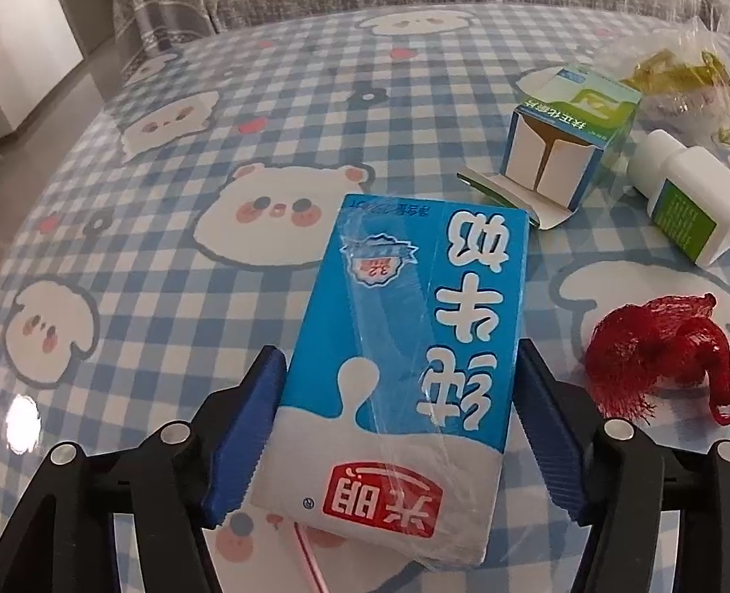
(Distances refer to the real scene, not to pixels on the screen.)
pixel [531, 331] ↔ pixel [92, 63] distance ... 3.310 metres.
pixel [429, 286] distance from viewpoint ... 0.118 metres.
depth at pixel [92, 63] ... 2.151 metres.
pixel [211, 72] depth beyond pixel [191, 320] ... 0.158 metres.
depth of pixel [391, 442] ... 0.102 metres.
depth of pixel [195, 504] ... 0.065 metres.
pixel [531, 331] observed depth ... 0.162 metres.
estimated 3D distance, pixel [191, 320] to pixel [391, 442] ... 0.129 metres.
